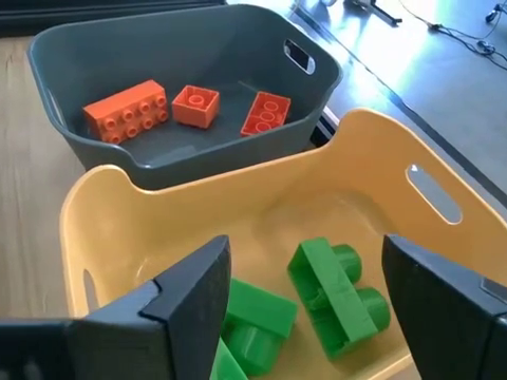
- Estimate how much forward motion is left before the fingertips draw even with the orange-yellow bin at 440,227. I need it in centimetres. Reply in plain English.
- Around 9.5 cm to go.
- Camera view: the orange-yellow bin at 440,227 left or right of the gripper? Reply in plain English.
- Confirmed: right.
- Camera distance of the smooth yellow bin at 388,211? I need it in centimetres. Reply in plain English.
- The smooth yellow bin at 388,211 sits about 25.1 cm away.
- State the lateral offset of the smooth yellow bin at 388,211 with respect to the gripper tips. I need it in centimetres. Reply in plain English.
- 7.0 cm right, roughly.
